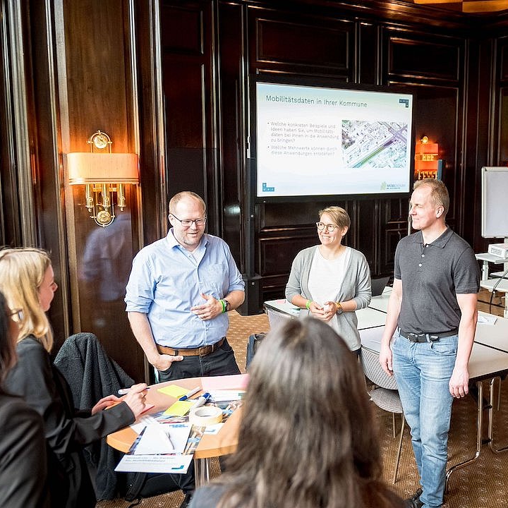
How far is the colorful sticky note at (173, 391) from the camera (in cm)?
261.9
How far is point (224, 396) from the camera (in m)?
2.564
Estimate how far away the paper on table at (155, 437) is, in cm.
212.9
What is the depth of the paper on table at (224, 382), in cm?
274.2
